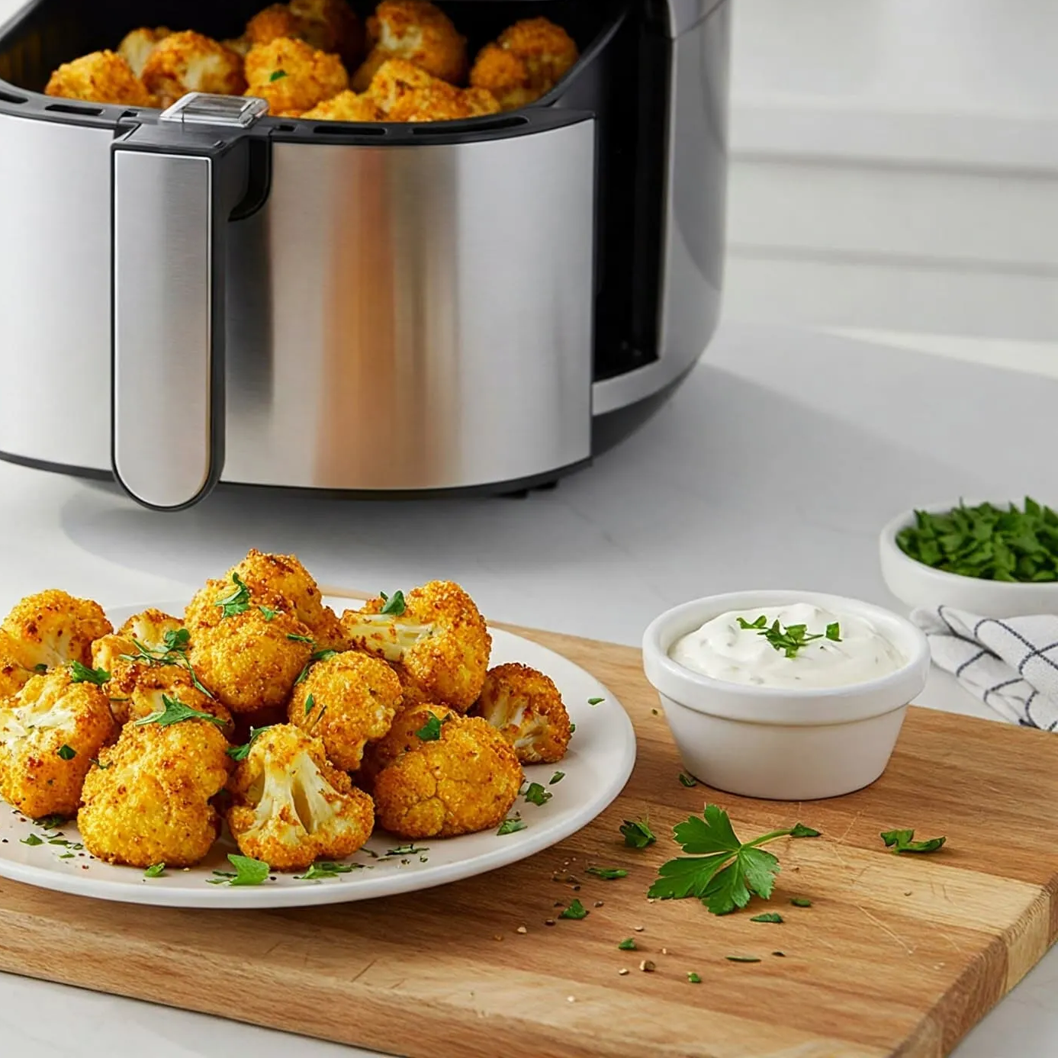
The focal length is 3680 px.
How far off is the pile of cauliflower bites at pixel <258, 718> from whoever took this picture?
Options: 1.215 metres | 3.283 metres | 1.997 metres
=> 1.215 metres
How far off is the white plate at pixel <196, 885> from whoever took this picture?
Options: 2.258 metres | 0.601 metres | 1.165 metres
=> 1.165 metres
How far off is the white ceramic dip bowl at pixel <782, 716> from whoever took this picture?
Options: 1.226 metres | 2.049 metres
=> 1.226 metres
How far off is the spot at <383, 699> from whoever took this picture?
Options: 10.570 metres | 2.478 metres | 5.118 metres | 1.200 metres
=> 1.200 metres
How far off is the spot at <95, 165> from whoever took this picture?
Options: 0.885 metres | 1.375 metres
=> 1.375 metres
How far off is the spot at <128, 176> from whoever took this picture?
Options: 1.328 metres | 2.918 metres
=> 1.328 metres
